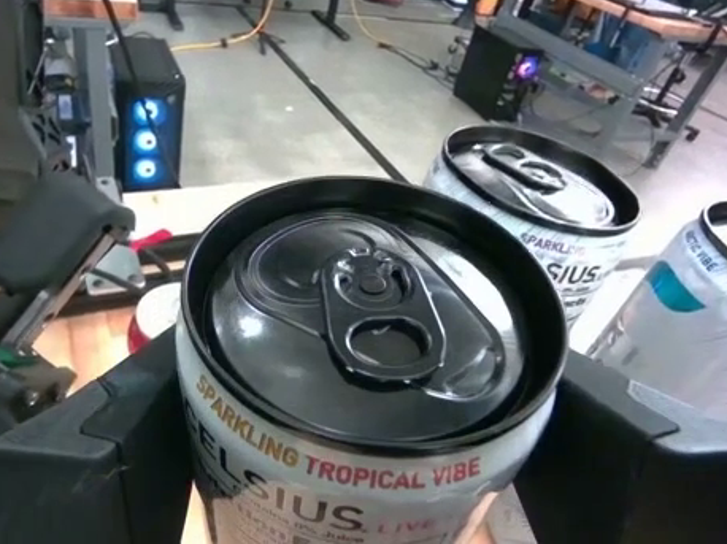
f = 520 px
[request] Say the depth of the silver can located at x=713, y=335. Answer in a sentence.
[reply] Along the camera's viewing axis, the silver can located at x=713, y=335 is 12.6 cm out.
[request] Lateral offset, tool tip to the silver can located at x=713, y=335? Answer in a sentence.
[reply] The left/right gap between the gripper fingers and the silver can located at x=713, y=335 measures 9.0 cm right.
